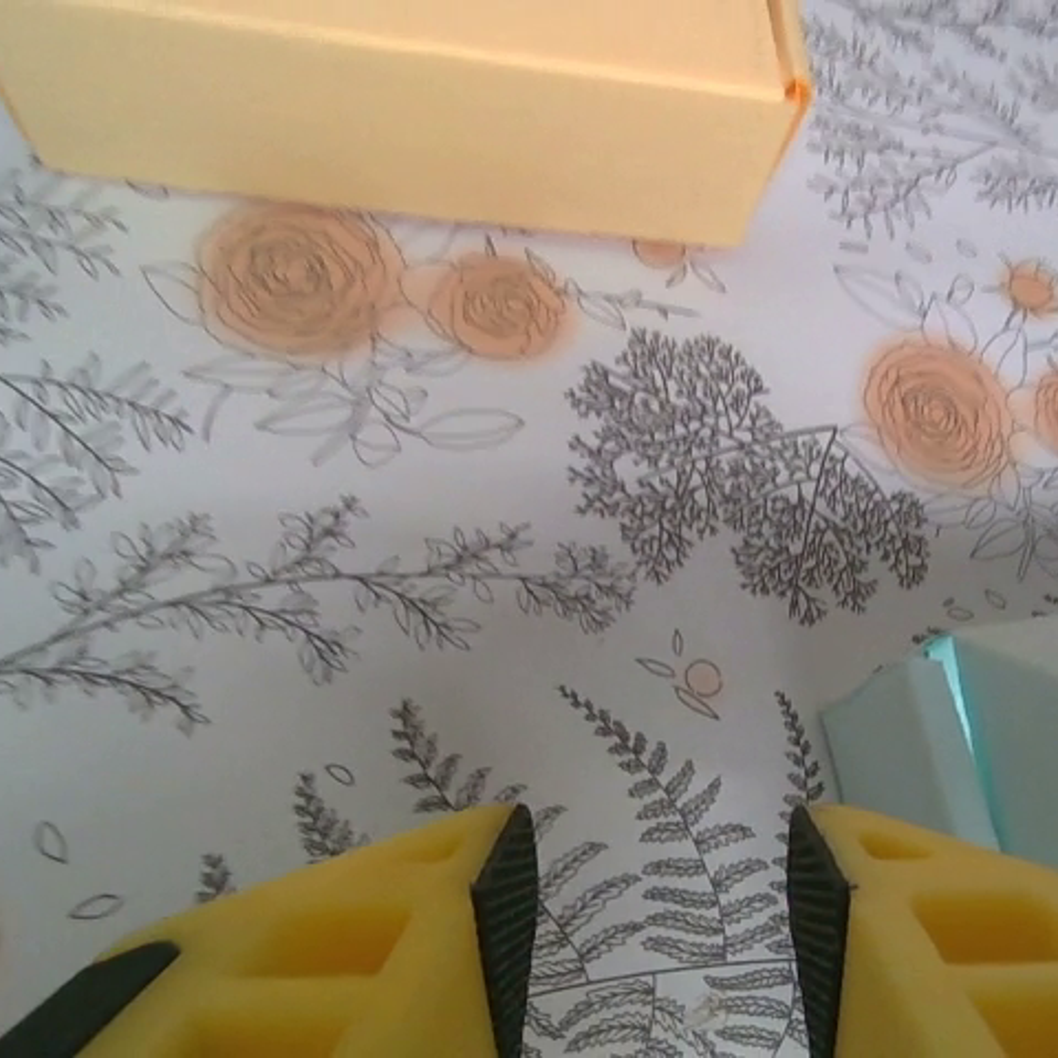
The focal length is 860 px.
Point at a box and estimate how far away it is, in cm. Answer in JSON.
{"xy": [631, 120], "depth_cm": 16.9}
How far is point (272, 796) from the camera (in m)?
0.141
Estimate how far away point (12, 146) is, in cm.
17.1
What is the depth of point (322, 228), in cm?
18.2
